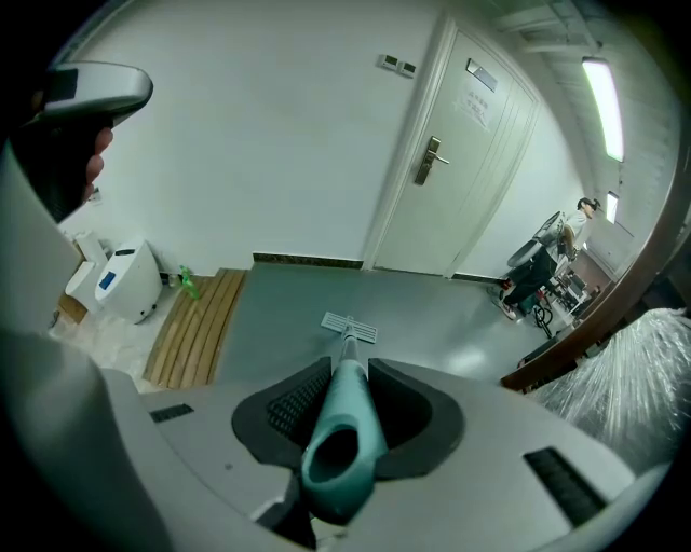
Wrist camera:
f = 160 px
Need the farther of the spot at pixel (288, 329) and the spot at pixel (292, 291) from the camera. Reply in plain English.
Given the spot at pixel (288, 329) and the spot at pixel (292, 291), the farther one from the lens is the spot at pixel (292, 291).

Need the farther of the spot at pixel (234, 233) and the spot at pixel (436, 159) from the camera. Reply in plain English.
Given the spot at pixel (234, 233) and the spot at pixel (436, 159), the farther one from the lens is the spot at pixel (234, 233).

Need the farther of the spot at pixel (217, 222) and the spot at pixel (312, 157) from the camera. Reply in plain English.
Given the spot at pixel (217, 222) and the spot at pixel (312, 157), the farther one from the lens is the spot at pixel (217, 222).

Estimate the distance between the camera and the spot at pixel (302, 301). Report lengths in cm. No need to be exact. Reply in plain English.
From the look of it, the spot at pixel (302, 301) is 119 cm from the camera.

